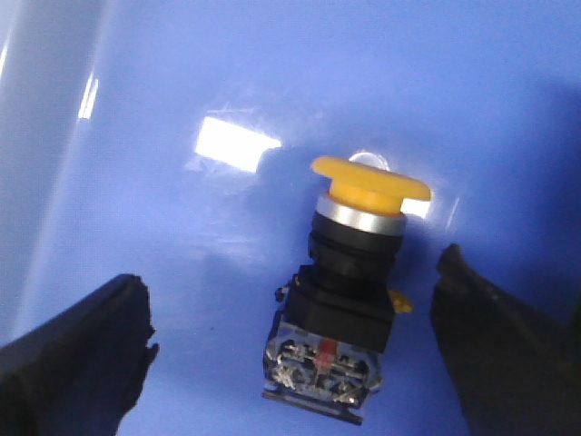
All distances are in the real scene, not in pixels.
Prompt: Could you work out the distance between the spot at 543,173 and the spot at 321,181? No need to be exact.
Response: About 8 cm.

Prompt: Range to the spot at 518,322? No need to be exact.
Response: The spot at 518,322 sits about 8 cm away.

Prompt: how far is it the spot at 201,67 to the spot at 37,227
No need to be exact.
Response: Estimated: 9 cm.

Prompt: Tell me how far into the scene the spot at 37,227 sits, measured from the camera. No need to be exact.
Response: About 17 cm.

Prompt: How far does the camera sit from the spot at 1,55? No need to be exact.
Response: About 14 cm from the camera.

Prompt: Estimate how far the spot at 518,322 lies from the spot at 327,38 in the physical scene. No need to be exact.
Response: It comes to 12 cm.

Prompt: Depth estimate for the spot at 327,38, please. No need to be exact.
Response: I'd estimate 16 cm.

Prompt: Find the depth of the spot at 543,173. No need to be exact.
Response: Looks like 16 cm.

